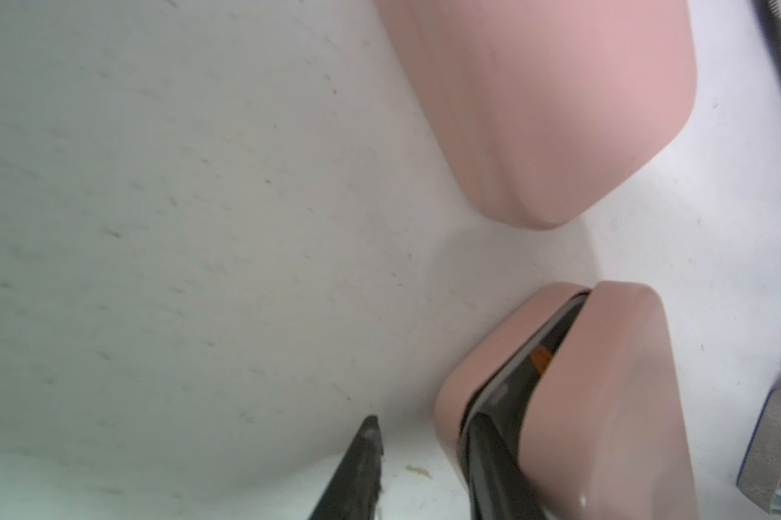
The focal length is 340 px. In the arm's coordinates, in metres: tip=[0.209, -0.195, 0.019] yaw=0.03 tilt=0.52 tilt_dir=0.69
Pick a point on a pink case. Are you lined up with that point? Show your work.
Pink case: at (541, 36)
Going straight down, the gripper lands at: (426, 424)
Error right in the image ~ 0.021 m
Error up in the image ~ 0.094 m
Image right, in the arm's axes = (cos(yaw), sin(yaw)) = (cos(0.03), sin(0.03)) = (1.000, 0.030)
Image up, in the arm's axes = (-sin(yaw), cos(yaw)) = (-0.030, 1.000)
Move = error right * image right + error up * image up = 0.021 * (1.000, 0.030) + 0.094 * (-0.030, 1.000) = (0.018, 0.095) m
Target = tip + move = (0.209, -0.195) + (0.018, 0.095) = (0.227, -0.100) m
Length of the move = sqrt(0.018**2 + 0.095**2) = 0.097 m
Lined up (within 0.02 m)? 0.097 >= 0.02, so no
